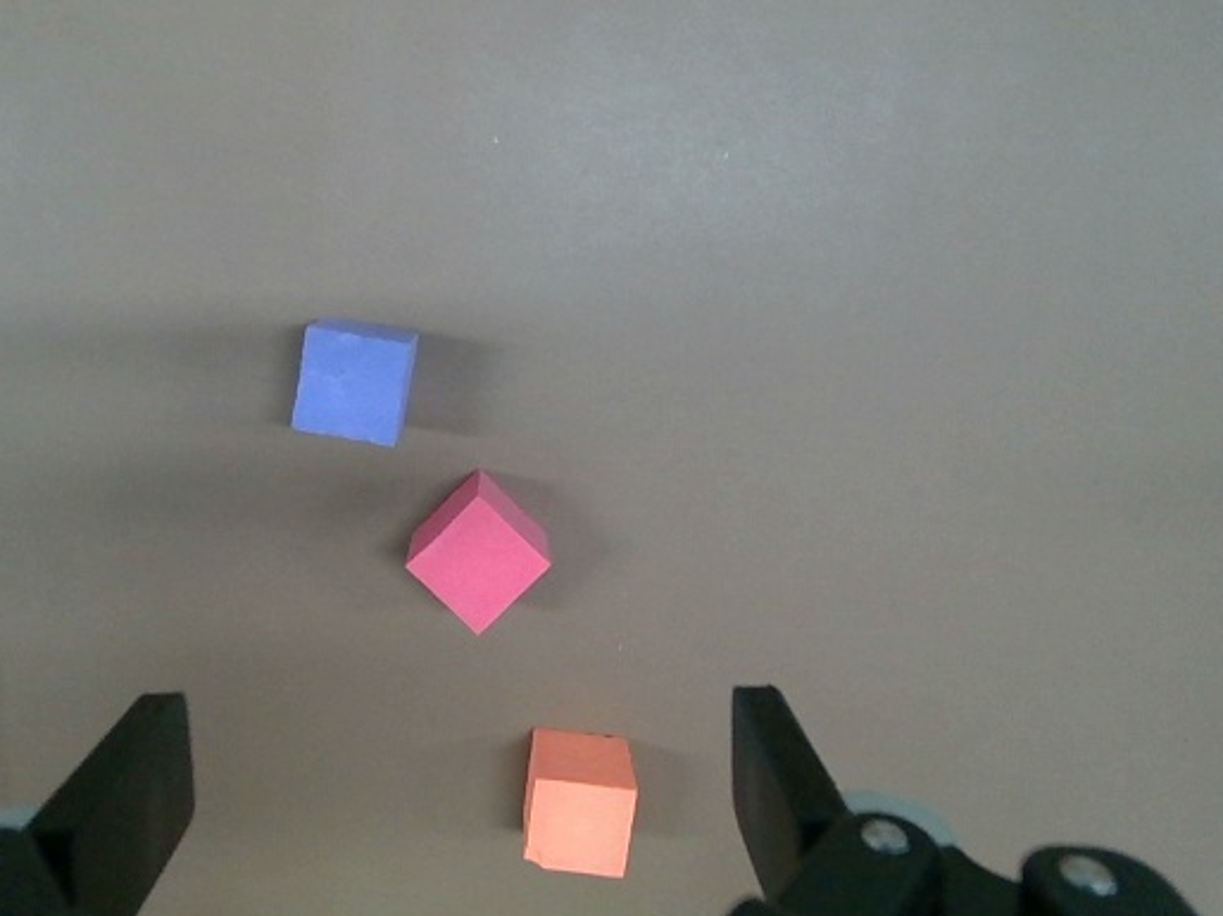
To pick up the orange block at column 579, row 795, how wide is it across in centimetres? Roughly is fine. 6 centimetres
